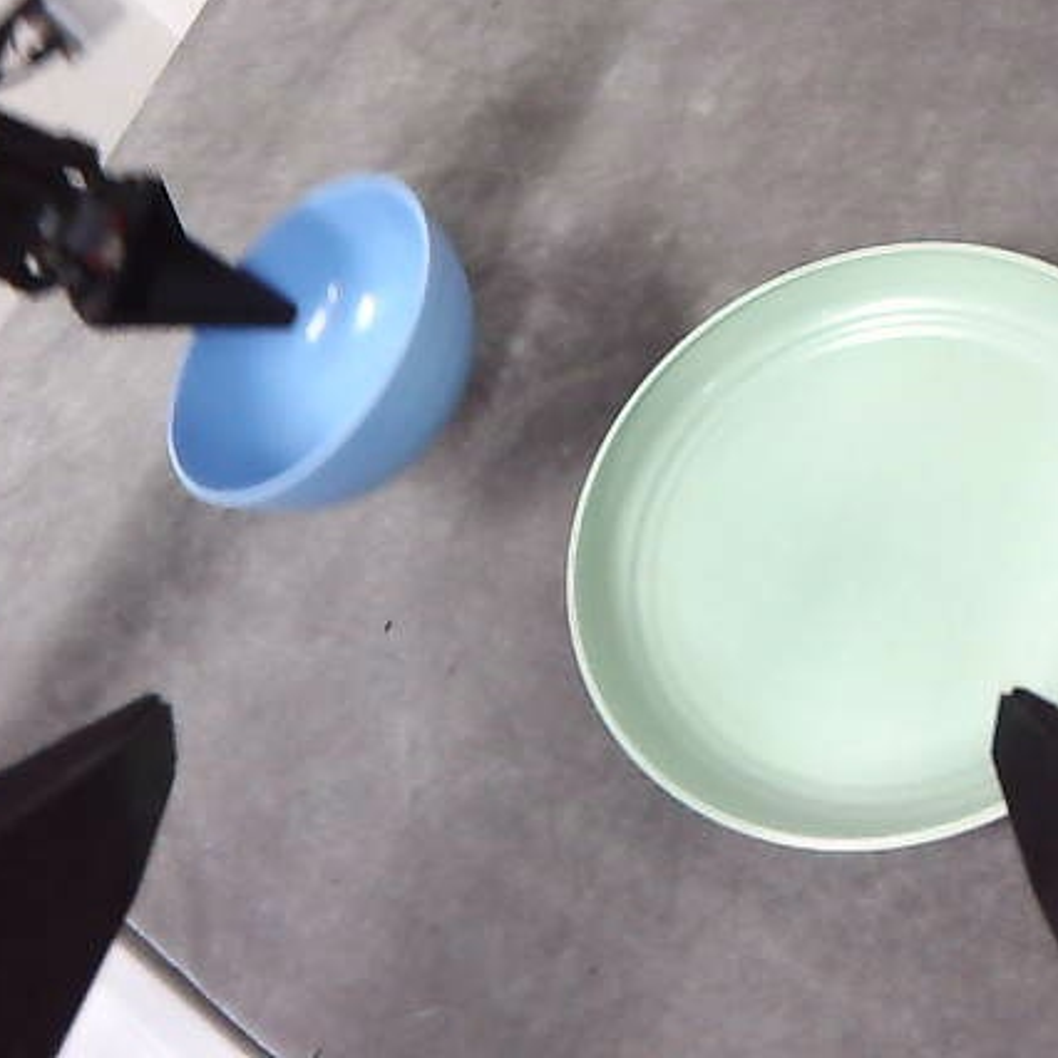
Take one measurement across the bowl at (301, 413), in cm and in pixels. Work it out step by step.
Actual size ≈ 12.7 cm
Edges: (232, 506), (429, 219)
Size in pixels = sqrt((429 - 232)^2 + (506 - 219)^2) = 348 px
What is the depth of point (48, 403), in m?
0.698
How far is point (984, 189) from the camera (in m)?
0.402
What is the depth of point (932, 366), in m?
0.373
